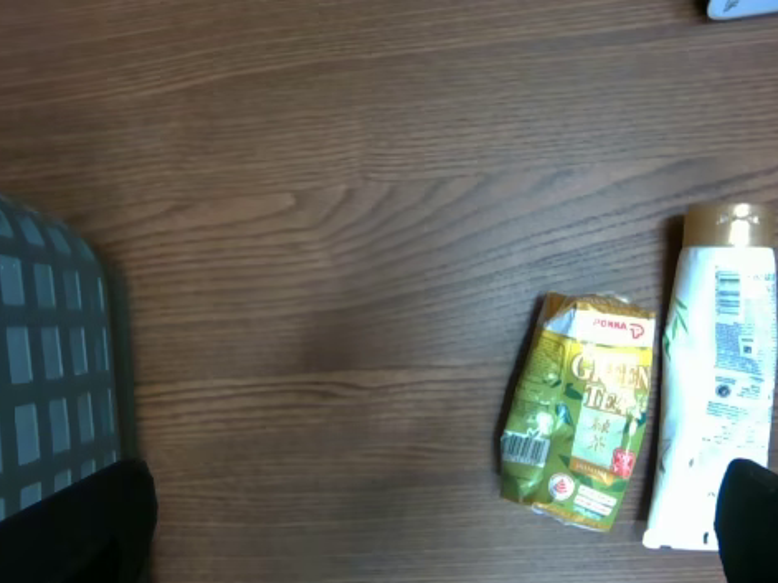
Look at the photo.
Operator: Along the approach direction, how far is the white tube past the fingertips? Reply in plain English.
Robot: Estimated 195 mm.
Operator: How far should you strafe to line up with the white tube? Reply in plain English.
Robot: For the white tube: 167 mm to the right.
Operator: Lateral shift needed to align the end effector with the green packet? Reply in plain English.
Robot: Maybe 85 mm to the right.
Operator: Determine if the end effector, advanced 90 mm along its pointing direction, would still be short of the green packet.
Robot: yes
